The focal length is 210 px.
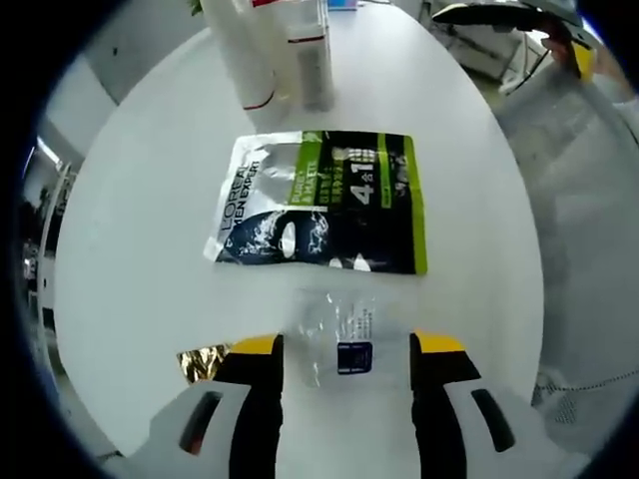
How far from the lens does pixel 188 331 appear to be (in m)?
0.12

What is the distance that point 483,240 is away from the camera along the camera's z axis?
0.454ft

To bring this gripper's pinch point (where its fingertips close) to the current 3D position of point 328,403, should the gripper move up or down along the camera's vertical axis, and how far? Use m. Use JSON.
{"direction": "down", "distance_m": 0.054}

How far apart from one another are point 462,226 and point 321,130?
0.14 metres

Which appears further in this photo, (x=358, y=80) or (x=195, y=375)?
(x=358, y=80)

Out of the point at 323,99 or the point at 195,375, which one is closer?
the point at 195,375

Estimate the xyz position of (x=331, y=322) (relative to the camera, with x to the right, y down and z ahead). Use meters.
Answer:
(-0.005, 0.048, 0.127)

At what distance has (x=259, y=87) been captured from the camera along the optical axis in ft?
0.40

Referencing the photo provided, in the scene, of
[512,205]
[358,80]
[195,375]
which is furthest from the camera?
[358,80]

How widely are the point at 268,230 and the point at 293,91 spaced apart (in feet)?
0.42

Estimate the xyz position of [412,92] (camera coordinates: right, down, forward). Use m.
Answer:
(0.084, -0.177, 0.185)

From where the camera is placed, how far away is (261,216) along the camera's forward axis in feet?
0.47

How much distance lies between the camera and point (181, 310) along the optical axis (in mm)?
128

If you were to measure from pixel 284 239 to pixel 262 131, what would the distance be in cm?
11.5

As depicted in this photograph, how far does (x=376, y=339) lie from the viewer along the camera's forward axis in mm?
123

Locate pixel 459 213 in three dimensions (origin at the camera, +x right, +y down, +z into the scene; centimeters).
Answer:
(9.3, -2.6, 14.5)

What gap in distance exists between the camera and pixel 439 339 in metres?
0.09

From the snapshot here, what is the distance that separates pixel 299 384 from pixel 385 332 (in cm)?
6.7

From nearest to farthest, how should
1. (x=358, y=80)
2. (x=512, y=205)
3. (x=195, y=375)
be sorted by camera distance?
(x=195, y=375) → (x=512, y=205) → (x=358, y=80)

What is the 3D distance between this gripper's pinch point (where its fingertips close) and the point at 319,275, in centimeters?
3.5

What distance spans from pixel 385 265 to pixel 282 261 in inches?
2.65

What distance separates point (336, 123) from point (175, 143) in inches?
7.92

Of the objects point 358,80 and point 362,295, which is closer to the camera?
point 362,295

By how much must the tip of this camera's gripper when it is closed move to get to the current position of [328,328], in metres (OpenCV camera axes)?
(-0.004, 0.002, 0.001)

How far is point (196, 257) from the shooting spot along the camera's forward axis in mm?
139

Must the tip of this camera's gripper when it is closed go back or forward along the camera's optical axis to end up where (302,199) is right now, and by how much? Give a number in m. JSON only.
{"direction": "forward", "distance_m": 0.020}

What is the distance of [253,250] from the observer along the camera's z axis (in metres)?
0.14
